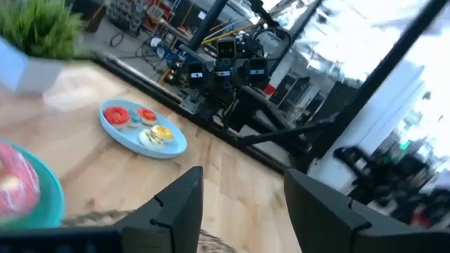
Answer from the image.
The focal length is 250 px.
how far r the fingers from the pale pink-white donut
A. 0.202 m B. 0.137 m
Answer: A. 0.202 m
